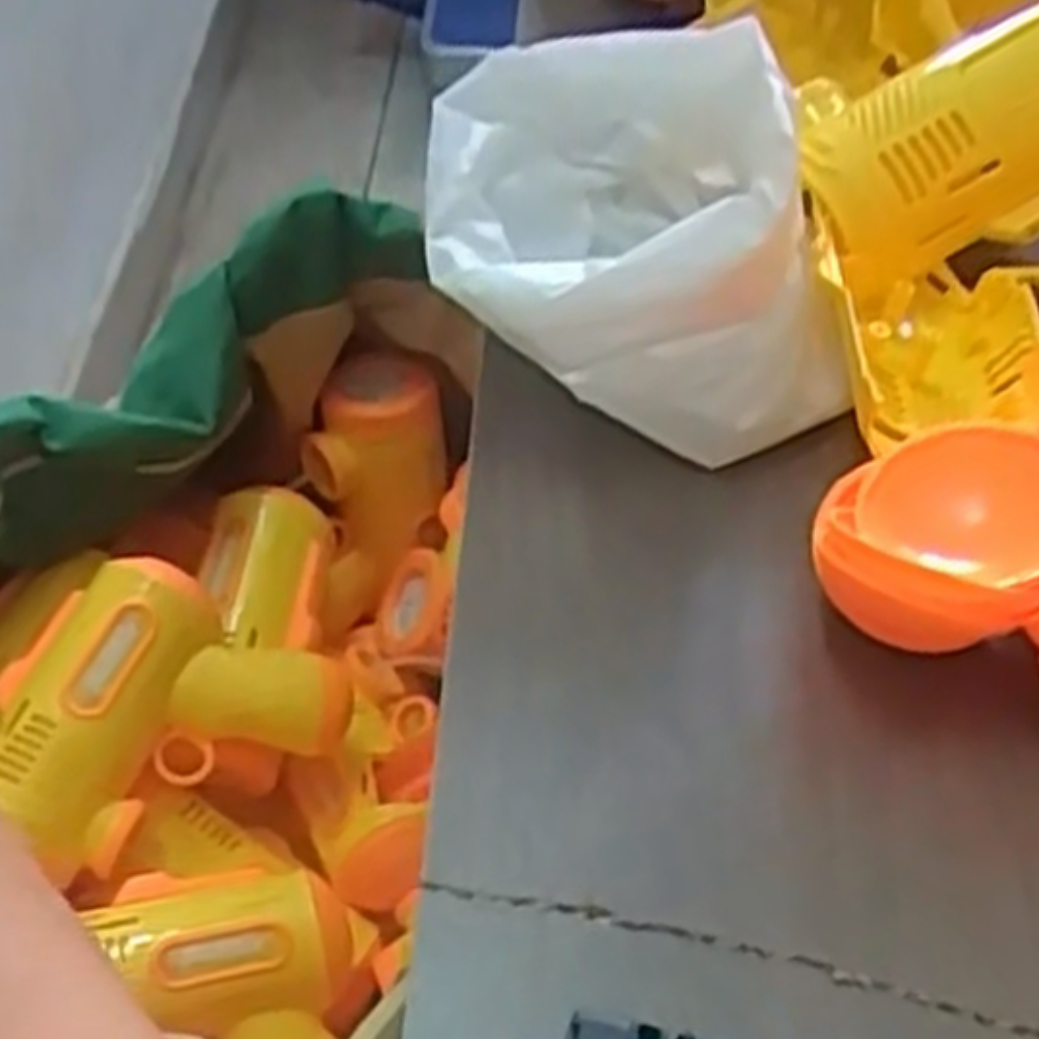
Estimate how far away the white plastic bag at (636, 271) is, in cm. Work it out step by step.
Endpoints: (699, 28), (702, 468)
Real size ~ 12.9 cm
Size in pixels = sqrt((702 - 699)**2 + (468 - 28)**2) = 440 px
Focal length ~ 1510 px
Depth = focal length * real size / size in pixels = 1510 * 12.9 / 440 = 44.3 cm
